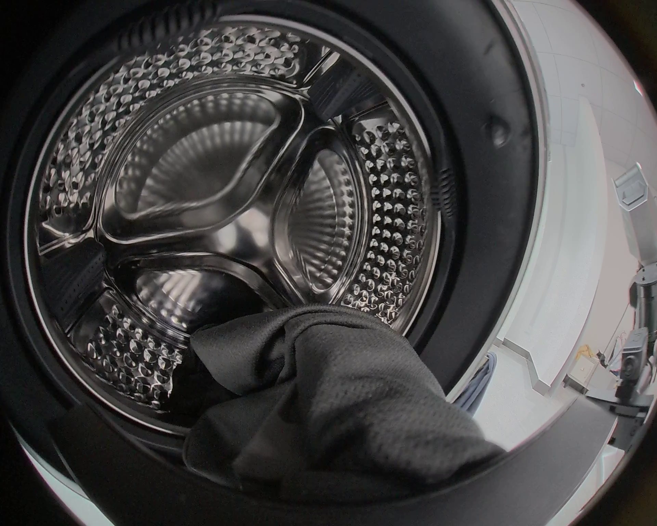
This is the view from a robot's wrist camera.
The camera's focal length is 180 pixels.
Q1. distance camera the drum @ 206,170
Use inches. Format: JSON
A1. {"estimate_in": 8.1}

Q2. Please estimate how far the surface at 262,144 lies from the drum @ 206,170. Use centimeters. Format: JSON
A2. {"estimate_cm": 9.3}

